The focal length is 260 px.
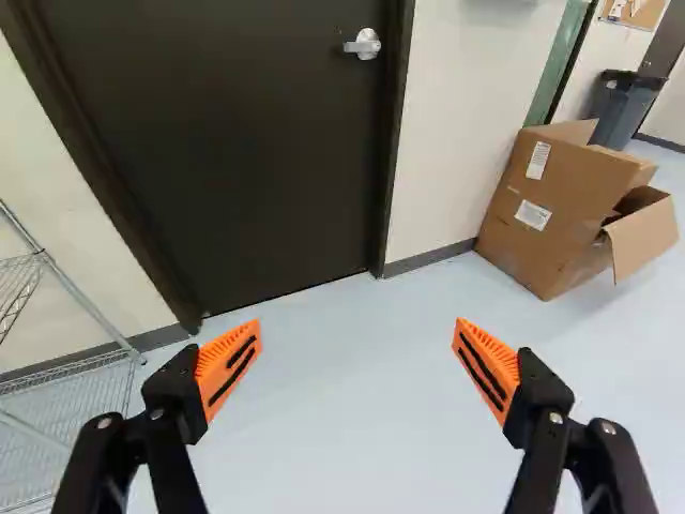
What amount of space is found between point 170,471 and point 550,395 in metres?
0.15

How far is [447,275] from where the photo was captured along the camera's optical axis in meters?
1.43

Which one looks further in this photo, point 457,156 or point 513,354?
point 457,156

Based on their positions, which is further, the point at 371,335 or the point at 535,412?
the point at 371,335

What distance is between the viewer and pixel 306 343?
1126mm

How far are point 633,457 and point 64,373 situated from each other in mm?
1666

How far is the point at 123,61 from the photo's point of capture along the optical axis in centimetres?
66.1

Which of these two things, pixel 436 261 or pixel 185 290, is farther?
pixel 436 261

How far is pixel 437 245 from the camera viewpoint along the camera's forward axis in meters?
1.48

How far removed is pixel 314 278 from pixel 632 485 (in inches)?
52.69

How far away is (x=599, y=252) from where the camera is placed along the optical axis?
110.9cm

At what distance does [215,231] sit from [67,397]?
0.87 metres

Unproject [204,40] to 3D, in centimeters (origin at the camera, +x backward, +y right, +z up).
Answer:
(-69.2, -40.6, 63.2)

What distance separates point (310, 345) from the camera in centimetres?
112.2

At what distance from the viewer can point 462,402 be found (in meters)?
0.92

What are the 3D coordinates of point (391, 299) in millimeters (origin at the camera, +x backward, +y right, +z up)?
(-1314, 204, -161)

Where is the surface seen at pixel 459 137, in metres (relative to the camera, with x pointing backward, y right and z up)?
(-1.096, 0.466, 0.563)

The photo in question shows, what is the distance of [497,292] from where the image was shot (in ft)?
4.36

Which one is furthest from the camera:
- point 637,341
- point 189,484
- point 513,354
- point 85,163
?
point 637,341

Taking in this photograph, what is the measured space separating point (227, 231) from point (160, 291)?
348 mm

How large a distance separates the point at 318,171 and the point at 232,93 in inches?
14.74

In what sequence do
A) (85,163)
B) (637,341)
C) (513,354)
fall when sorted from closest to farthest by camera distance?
(513,354) < (85,163) < (637,341)

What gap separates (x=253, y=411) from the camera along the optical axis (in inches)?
36.12
